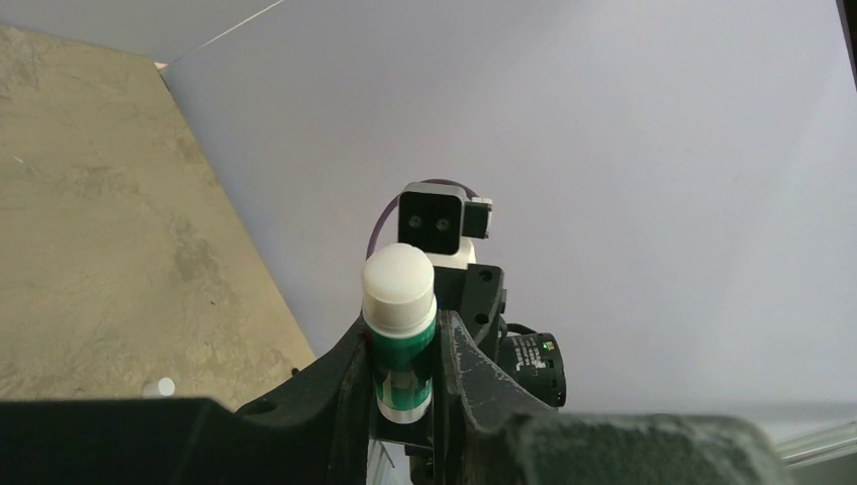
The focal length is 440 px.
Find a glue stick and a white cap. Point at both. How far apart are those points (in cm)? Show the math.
Glue stick: pixel (400, 303), depth ≈ 10.2 cm
White cap: pixel (397, 268), depth ≈ 10.5 cm
Gap across the image ≈ 0.8 cm
Depth gap = 10.5 - 10.2 = 0.3 cm
Total distance = √(gap across the image² + depth gap²) = √(0.8² + 0.3²) = 0.9 cm
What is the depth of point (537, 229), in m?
0.718
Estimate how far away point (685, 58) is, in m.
0.631
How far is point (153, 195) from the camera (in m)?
0.550
